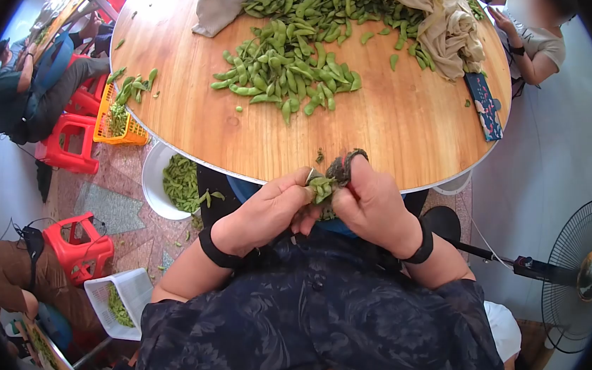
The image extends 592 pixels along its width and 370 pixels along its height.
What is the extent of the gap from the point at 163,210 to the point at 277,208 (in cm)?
65.1

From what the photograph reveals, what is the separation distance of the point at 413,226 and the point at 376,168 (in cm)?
10.2

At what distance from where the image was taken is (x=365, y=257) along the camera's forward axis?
1.034 ft

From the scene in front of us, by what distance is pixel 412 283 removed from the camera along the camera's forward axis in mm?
272

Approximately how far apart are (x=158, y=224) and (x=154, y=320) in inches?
41.29

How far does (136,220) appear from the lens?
3.340ft

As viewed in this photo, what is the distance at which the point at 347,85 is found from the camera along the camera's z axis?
0.289 meters

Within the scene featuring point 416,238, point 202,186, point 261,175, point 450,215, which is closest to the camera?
point 416,238

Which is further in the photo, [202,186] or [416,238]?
[202,186]

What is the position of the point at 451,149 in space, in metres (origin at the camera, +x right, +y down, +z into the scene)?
(0.270, -0.063, 0.304)

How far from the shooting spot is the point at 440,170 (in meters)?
0.302

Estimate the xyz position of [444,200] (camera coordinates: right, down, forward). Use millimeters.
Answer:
(878, 89, 1063)

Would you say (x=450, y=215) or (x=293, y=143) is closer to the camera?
(x=293, y=143)

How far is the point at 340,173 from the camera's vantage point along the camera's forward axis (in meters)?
0.222

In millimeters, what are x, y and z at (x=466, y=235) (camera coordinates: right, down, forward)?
(1099, 317, 1041)

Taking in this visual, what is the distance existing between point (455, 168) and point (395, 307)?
0.846 feet

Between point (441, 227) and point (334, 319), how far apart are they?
118.2cm

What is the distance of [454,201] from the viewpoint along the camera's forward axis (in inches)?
42.11

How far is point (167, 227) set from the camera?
102.5 cm

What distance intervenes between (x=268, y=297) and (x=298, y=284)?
37 mm

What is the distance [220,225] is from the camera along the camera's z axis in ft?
0.766

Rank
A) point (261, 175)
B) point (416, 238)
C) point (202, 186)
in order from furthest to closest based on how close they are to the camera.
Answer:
point (202, 186) > point (261, 175) > point (416, 238)

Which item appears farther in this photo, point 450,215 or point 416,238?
point 450,215
